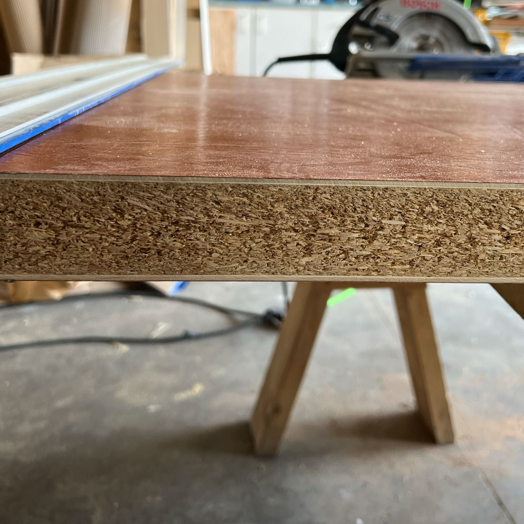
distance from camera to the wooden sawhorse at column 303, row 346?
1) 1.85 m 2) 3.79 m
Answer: 1
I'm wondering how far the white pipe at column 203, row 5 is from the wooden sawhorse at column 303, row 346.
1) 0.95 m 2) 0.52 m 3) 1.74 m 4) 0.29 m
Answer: 3
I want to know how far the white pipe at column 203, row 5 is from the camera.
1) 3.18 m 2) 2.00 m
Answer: 1
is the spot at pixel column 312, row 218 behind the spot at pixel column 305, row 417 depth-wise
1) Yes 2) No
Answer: 2
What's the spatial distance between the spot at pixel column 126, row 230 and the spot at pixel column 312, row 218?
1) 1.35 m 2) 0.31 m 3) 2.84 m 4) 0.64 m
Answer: 2
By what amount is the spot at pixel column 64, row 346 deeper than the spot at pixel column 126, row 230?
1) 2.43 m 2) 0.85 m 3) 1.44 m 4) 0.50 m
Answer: 2
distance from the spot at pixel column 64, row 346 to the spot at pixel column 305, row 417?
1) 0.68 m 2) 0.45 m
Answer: 1
